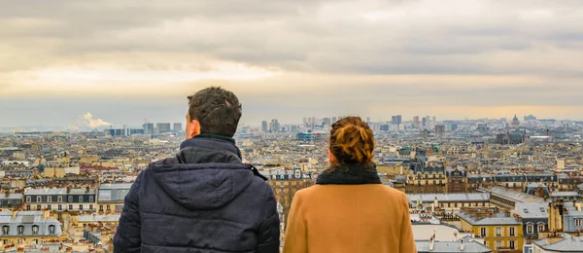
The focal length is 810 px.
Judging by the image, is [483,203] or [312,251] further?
[483,203]

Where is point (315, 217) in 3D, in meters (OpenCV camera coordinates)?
(0.16, 0.59, 5.32)

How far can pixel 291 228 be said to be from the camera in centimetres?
539

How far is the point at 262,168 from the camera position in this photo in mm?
79562

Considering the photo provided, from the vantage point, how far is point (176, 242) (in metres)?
4.99

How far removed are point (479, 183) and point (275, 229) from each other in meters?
76.0

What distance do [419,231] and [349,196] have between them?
1118 inches

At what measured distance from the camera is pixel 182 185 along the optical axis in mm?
4902

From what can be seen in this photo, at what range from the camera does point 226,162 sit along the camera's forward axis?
5020 millimetres

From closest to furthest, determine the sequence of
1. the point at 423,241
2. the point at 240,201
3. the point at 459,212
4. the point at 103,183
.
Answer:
the point at 240,201, the point at 423,241, the point at 459,212, the point at 103,183

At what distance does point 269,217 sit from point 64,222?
122ft

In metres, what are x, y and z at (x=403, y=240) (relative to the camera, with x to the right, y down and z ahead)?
(0.75, 0.76, 5.41)

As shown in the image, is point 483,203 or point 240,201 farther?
point 483,203

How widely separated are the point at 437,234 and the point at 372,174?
2789 centimetres

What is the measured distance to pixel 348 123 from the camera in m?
5.23

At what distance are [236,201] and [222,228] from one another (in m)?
0.18

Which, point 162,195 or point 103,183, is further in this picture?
point 103,183

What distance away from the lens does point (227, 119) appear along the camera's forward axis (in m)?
5.14

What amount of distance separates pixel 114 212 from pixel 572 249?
31500 mm

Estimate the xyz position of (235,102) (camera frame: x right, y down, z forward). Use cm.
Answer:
(-35, -15, 517)

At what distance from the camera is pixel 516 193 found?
59000 mm

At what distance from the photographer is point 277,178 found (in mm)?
69875

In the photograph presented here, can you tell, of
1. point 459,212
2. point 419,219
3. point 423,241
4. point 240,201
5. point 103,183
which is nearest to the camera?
point 240,201
